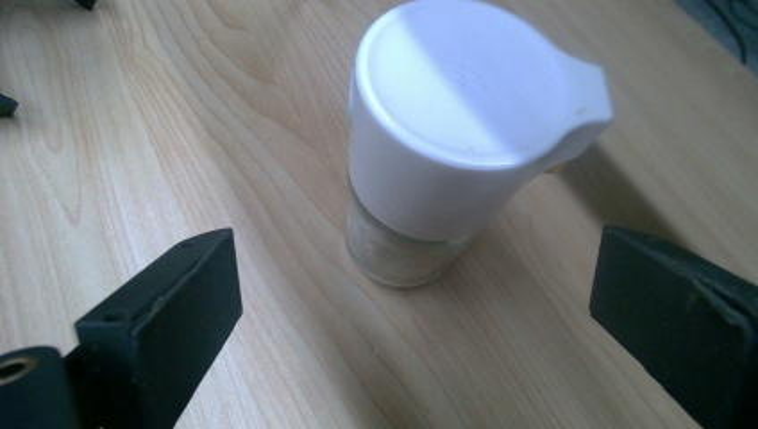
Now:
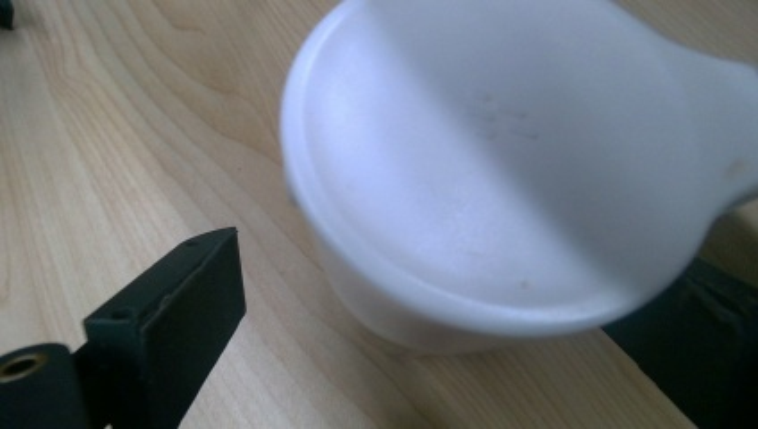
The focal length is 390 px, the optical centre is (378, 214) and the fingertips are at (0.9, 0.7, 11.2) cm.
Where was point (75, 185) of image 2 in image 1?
[137, 138]
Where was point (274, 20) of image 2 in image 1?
[306, 28]
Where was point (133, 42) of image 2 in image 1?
[190, 32]
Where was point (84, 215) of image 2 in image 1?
[143, 162]
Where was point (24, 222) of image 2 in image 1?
[93, 164]
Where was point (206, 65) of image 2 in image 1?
[248, 57]
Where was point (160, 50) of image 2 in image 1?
[211, 42]
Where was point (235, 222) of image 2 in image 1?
[264, 180]
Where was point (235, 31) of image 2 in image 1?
[273, 33]
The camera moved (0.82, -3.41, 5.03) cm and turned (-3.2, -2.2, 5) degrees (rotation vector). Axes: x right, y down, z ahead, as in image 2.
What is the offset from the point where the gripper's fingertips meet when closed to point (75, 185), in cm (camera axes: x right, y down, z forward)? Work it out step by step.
In image 1: (137, 138)
Lens distortion: small
Without the rotation = (137, 138) rotated by (3.2, 2.2, -5) degrees = (148, 138)
Parallax in x = 148 − 75 = 73 px
Pixels from centre = 148 − 378 = -230 px
Depth = (focal length × move right − pixels from centre × move ahead) / parallax = (390 × 0.82 − (-230) × 5.03) / 73 = (319.8 − (-1156.9)) / 73 = 1476.7 / 73 = 20.2 cm
Right of the camera = (x − centre x) × depth / focal length = (75 − 378) × 20.2 / 390 = -15.7 cm
Down from the camera = (y − centre y) × depth / focal length = (185 − 214) × 20.2 / 390 = -1.5 cm
From the fingertips = (right, down, depth) − fingertips = (-15.7, -1.5, 20.2) − (0.9, 0.7, 11.2) = (-16.6, -2.2, 9.0) cm
Would the fingertips close on that exact spot? no
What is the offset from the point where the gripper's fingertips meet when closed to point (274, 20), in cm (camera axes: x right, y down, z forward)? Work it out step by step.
In image 1: (306, 28)
Lens distortion: small
Without the rotation = (306, 28) rotated by (3.2, 2.2, -5) degrees = (302, 9)
Parallax in x = 302 − 274 = 28 px
Pixels from centre = 302 − 378 = -76 px
Depth = (focal length × move right − pixels from centre × move ahead) / parallax = (390 × 0.82 − (-76) × 5.03) / 28 = (319.8 − (-382.28)) / 28 = 702.08 / 28 = 25.1 cm
Right of the camera = (x − centre x) × depth / focal length = (274 − 378) × 25.1 / 390 = -6.7 cm
Down from the camera = (y − centre y) × depth / focal length = (20 − 214) × 25.1 / 390 = -12.5 cm
From the fingertips = (right, down, depth) − fingertips = (-6.7, -12.5, 25.1) − (0.9, 0.7, 11.2) = (-7.6, -13.2, 13.9) cm
Would the fingertips close on that exact spot? no
